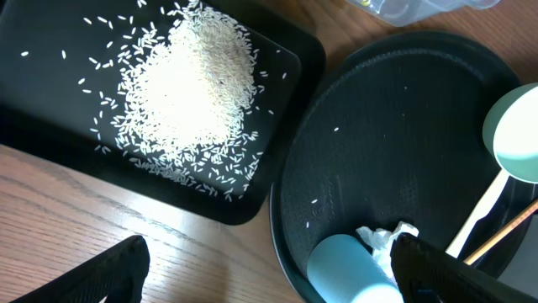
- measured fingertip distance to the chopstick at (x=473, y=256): 38.7 cm.
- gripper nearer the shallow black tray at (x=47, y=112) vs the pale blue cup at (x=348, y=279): The pale blue cup.
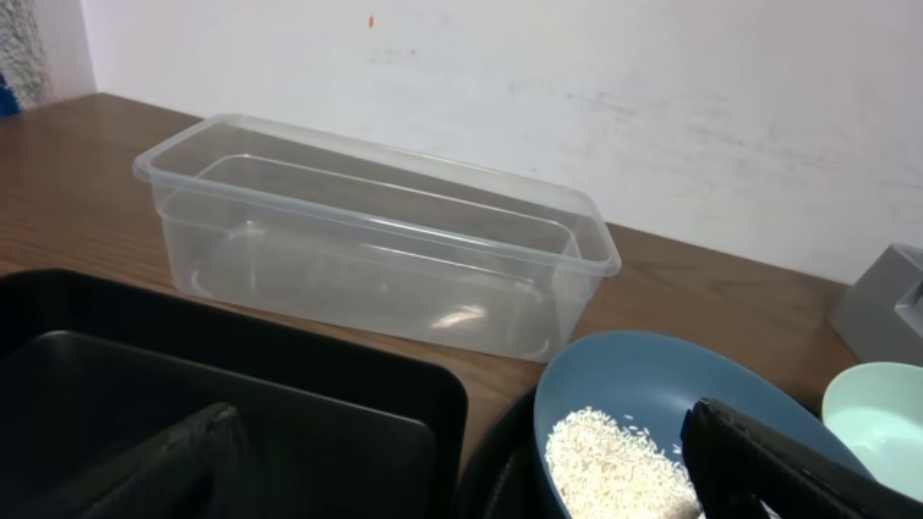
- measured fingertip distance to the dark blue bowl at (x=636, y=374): 27.1 cm.
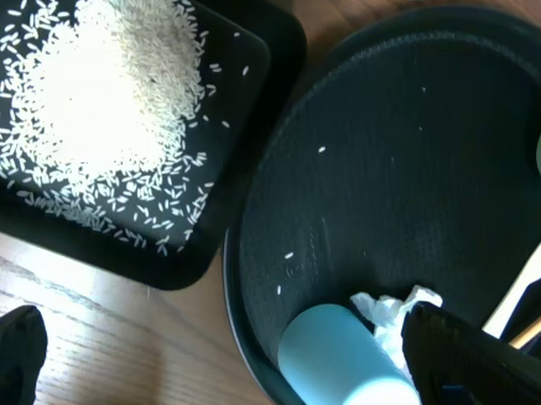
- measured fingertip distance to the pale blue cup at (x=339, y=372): 17.9 cm.
